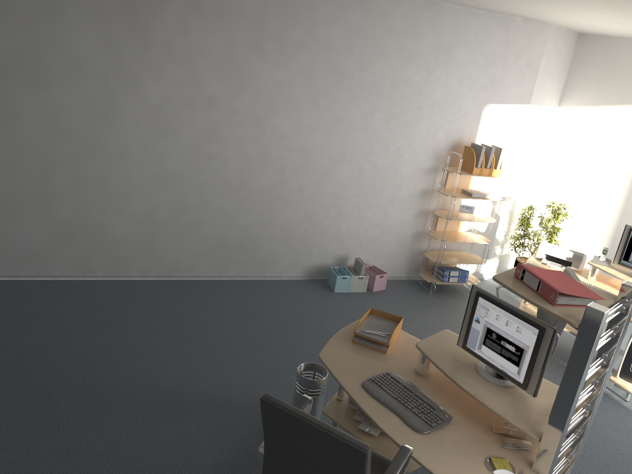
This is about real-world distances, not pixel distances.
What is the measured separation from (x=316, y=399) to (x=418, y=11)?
12.6 ft

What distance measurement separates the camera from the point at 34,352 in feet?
13.2

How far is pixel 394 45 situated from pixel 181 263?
9.94 ft

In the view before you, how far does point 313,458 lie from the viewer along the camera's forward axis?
2.19m

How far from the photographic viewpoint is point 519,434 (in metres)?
2.71

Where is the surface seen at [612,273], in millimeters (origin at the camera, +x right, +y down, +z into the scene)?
(2642, 322, 4876)

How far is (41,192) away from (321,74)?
278 centimetres

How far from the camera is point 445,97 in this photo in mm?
5761

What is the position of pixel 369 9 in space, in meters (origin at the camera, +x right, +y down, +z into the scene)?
(0.51, -2.16, 5.19)

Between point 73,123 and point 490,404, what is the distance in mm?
4037

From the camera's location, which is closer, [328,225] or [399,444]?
[399,444]

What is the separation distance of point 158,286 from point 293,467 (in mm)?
3376

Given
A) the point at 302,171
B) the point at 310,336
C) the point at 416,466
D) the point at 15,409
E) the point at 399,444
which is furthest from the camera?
the point at 302,171

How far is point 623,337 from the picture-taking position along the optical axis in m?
2.63

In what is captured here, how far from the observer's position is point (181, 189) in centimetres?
524

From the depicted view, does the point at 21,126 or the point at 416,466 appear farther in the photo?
the point at 21,126

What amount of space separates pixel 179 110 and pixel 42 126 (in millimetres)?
1156

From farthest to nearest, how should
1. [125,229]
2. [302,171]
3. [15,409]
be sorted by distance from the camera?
[302,171] → [125,229] → [15,409]

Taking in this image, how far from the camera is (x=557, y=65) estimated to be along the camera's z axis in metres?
6.28

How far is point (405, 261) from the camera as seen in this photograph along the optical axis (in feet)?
20.8

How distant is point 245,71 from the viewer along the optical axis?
5040mm

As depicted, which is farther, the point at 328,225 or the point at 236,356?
the point at 328,225

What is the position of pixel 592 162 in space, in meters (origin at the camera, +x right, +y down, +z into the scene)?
(3.28, -0.88, 6.48)
